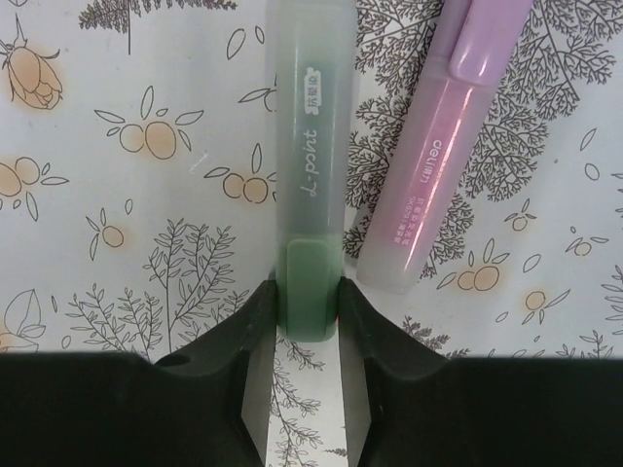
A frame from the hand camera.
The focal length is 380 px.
larger camera distance the spot at pixel (582, 92) or the spot at pixel (587, 368): the spot at pixel (582, 92)
depth of the spot at pixel (53, 136): 13 centimeters
distance the spot at pixel (587, 368) to the spot at pixel (53, 269): 17 centimeters
the spot at pixel (428, 395) distance from lens: 4 centimeters
